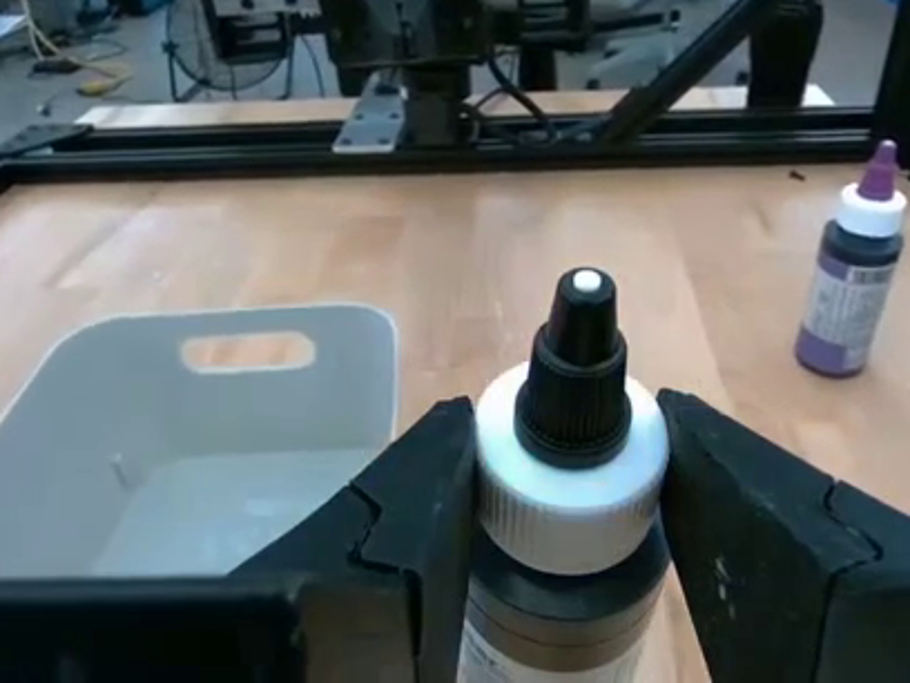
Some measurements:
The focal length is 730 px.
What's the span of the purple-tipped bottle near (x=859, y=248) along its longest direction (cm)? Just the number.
11.7

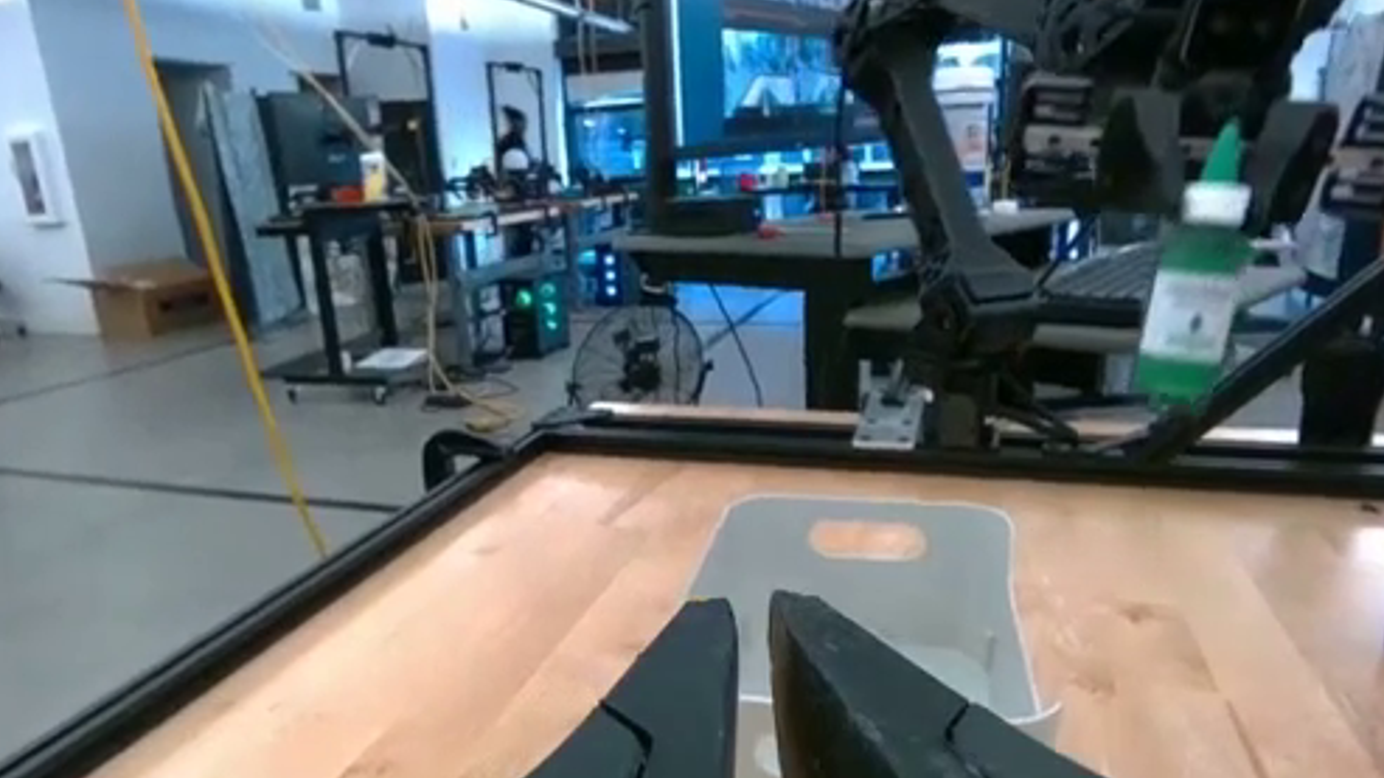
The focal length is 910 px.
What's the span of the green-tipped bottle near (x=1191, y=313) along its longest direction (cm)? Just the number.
12.2

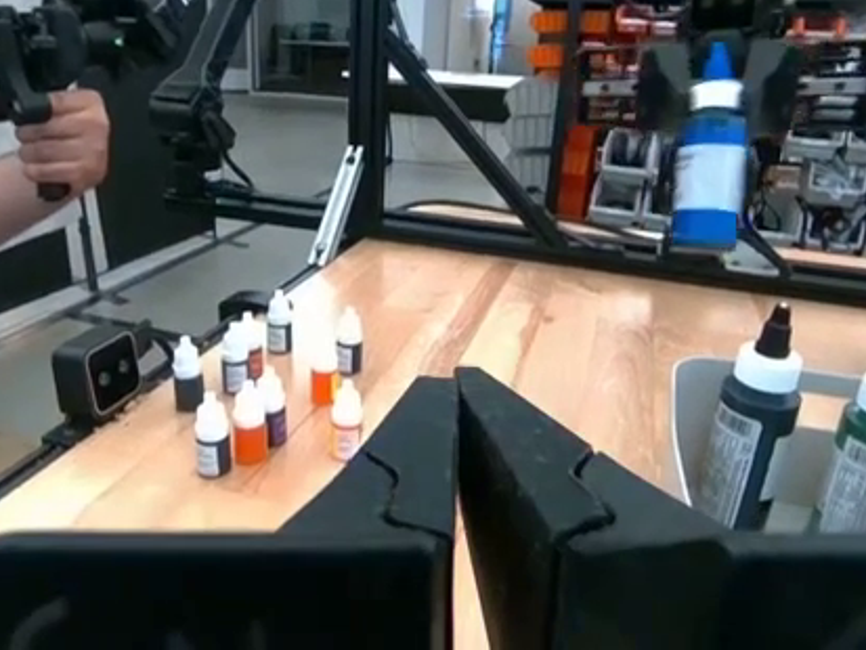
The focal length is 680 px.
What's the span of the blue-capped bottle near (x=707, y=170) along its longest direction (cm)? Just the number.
12.0

